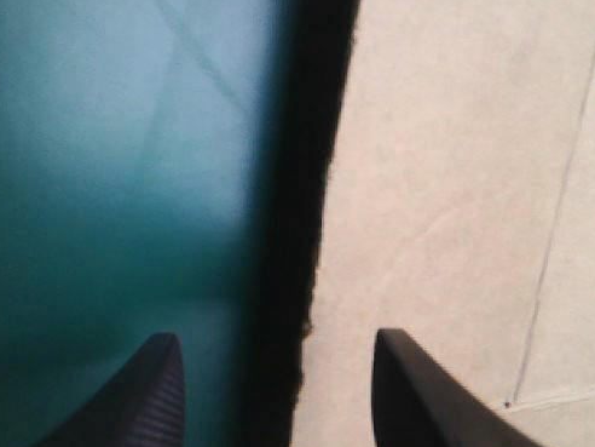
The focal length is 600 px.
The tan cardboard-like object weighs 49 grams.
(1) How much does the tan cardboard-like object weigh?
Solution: The tan cardboard-like object weighs 49 grams.
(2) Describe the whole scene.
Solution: This is a close, slightly blurry view with a smooth blue-green surface on the left and a pale tan, cardboard-like surface on the right. A dark band runs between them, and thin lines cross the tan surface. Two dark gripper fingers poke in from the bottom.
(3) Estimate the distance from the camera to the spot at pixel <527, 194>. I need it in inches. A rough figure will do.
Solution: 7 inches.
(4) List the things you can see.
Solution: Tan cardboard-like object, blue-green surface, two dark gripper fingers
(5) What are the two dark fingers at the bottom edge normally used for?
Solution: Gripping and picking things up
